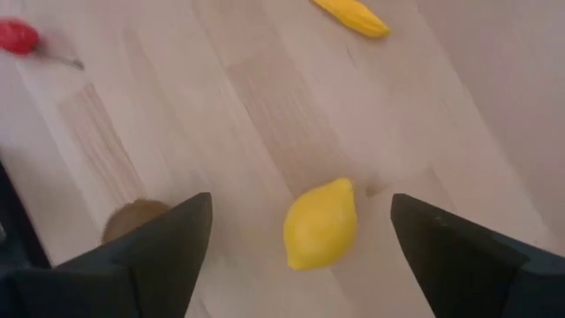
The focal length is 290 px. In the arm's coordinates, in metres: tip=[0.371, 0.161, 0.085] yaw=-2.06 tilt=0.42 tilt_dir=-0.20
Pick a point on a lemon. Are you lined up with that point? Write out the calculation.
Lemon: pixel (321, 223)
Going straight down, the gripper lands at: (312, 189)
Error right in the picture ≈ 0.005 m
Error up in the picture ≈ -0.019 m
Picture right, in the arm's axes = (cos(yaw), sin(yaw)) = (cos(-2.06), sin(-2.06)) = (-0.470, -0.883)
Picture up, in the arm's axes = (-sin(yaw), cos(yaw)) = (0.883, -0.470)
Move = error right * picture right + error up * picture up = 0.005 * (-0.470, -0.883) + (-0.019) * (0.883, -0.470) = (-0.019, 0.005) m
Goal = tip + move = (0.371, 0.161) + (-0.019, 0.005) = (0.352, 0.166) m
Length of the move = sqrt((-0.019)^2 + 0.005^2) = 0.01965 m
Lined up (within 0.02 m)? 0.01965 < 0.02, so yes
